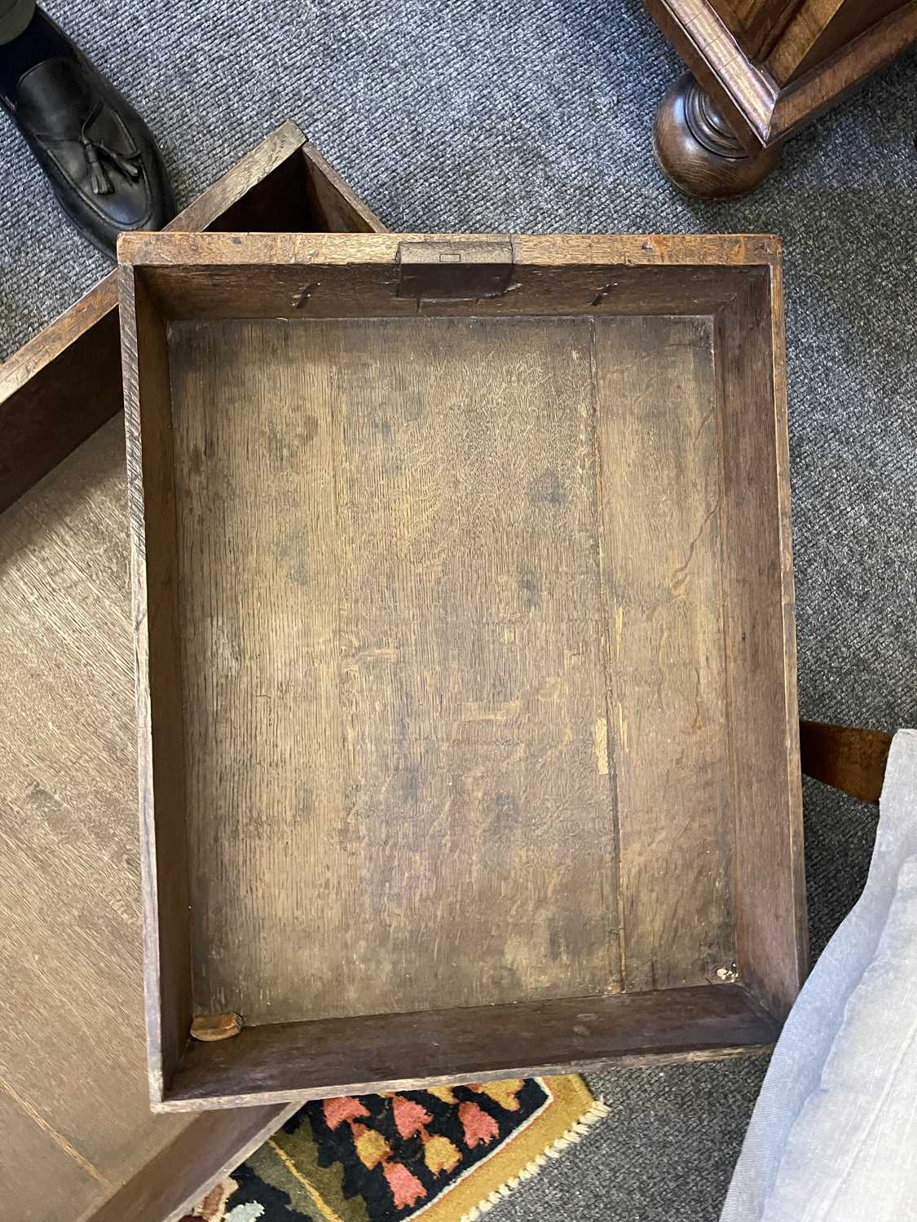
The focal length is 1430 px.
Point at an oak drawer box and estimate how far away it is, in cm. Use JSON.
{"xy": [456, 657], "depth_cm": 95.0}
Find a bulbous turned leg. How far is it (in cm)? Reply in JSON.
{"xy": [703, 147], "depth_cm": 119.4}
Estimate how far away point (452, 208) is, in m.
1.241
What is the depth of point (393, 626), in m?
0.944
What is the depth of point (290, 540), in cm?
93.7
